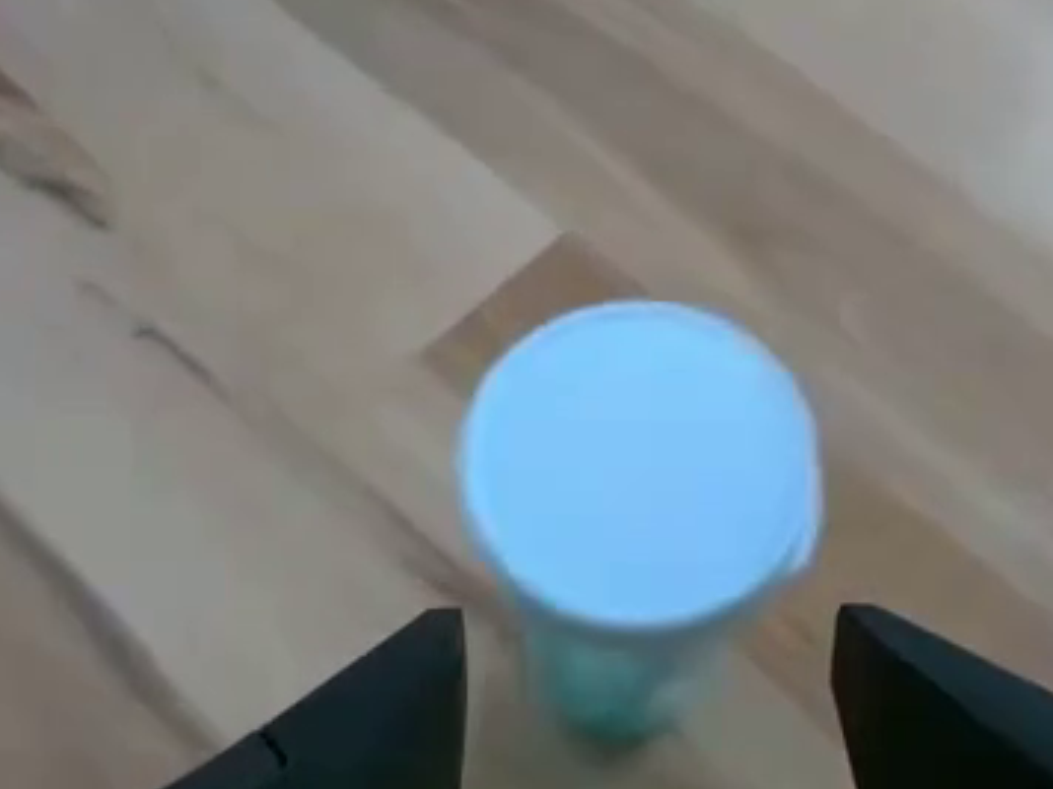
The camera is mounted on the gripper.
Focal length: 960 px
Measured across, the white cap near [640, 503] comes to three centimetres.
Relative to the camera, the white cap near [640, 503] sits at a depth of seven centimetres.
